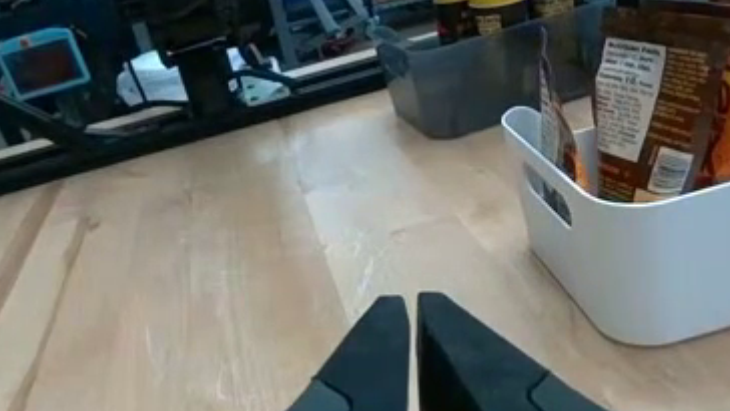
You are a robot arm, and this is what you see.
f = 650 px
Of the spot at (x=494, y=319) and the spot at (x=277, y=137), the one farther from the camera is the spot at (x=277, y=137).
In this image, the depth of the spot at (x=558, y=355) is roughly 31cm.
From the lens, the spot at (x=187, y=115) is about 73cm away.
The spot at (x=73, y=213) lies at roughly 60cm from the camera.
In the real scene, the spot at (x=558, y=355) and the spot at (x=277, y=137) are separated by 43cm, point to point.
